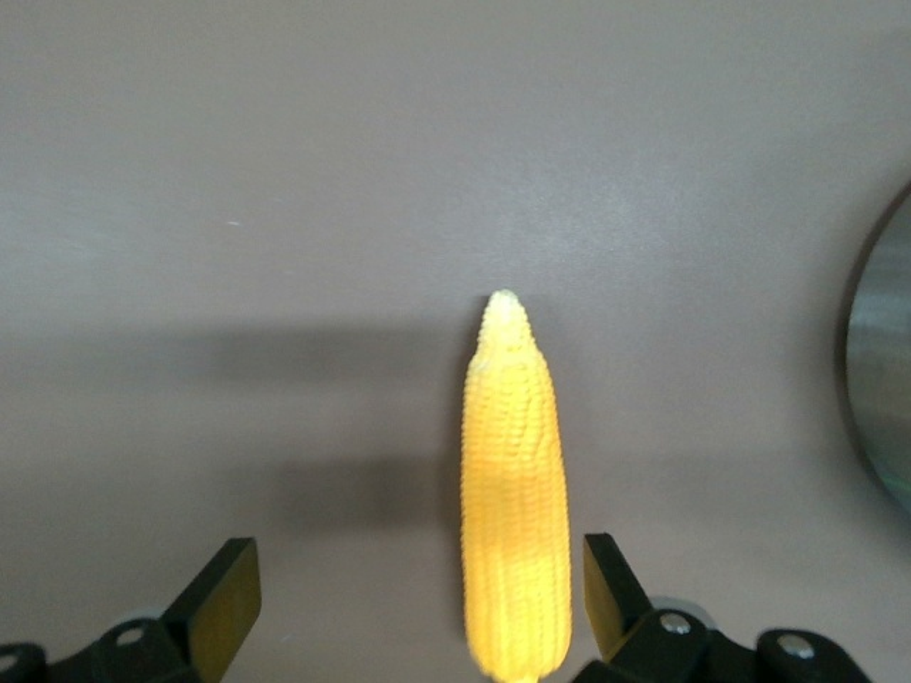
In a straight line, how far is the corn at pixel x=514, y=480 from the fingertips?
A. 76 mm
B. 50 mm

A

